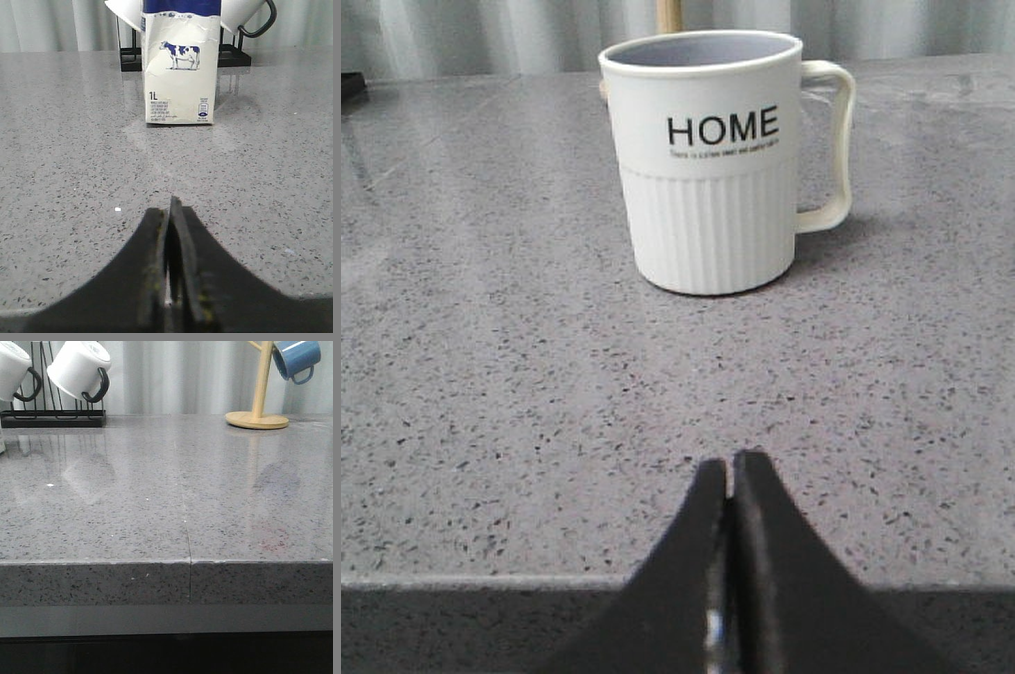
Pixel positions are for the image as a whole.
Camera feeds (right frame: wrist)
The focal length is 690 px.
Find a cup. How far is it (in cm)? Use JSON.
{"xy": [713, 161], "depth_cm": 26.7}
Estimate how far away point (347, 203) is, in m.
0.420
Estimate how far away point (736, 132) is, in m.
0.262
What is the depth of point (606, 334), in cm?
28.1
